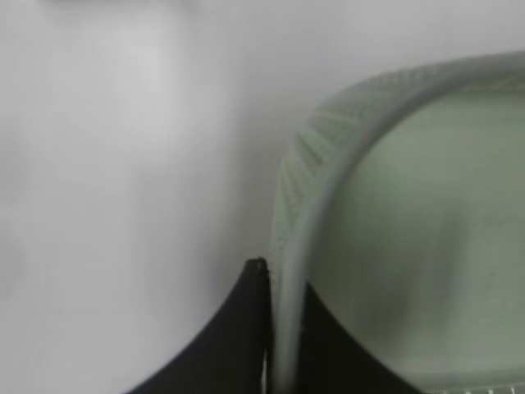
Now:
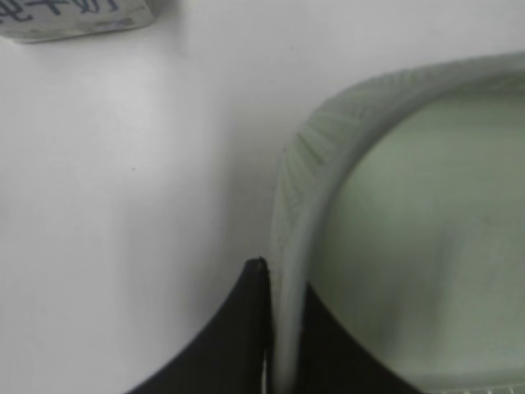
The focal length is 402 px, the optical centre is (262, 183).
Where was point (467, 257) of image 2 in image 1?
[467, 219]
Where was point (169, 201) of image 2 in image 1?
[176, 164]
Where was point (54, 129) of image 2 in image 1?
[62, 91]
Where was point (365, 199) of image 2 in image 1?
[367, 162]
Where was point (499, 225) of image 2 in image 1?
[501, 188]
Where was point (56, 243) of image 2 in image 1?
[68, 203]
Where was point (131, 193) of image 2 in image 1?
[139, 155]
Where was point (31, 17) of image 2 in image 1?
out of view
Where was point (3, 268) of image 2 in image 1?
[19, 227]
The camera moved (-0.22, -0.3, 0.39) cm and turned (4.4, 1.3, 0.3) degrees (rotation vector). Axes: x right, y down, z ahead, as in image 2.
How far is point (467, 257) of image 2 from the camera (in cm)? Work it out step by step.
Match in image 1: (467, 219)
Lens distortion: small
With the camera's turn undone = (467, 219) rotated by (-4.4, -1.3, -0.3) degrees = (458, 249)
Shift in x = 458 - 467 = -9 px, too small to triangulate
Depth: about 18.4 cm
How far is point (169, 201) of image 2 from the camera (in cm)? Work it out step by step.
Match in image 1: (176, 164)
Lens distortion: small
With the camera's turn undone = (176, 164) rotated by (-4.4, -1.3, -0.3) degrees = (166, 195)
Shift in y = 195 - 201 = -6 px, too small to triangulate
Depth: about 20.6 cm
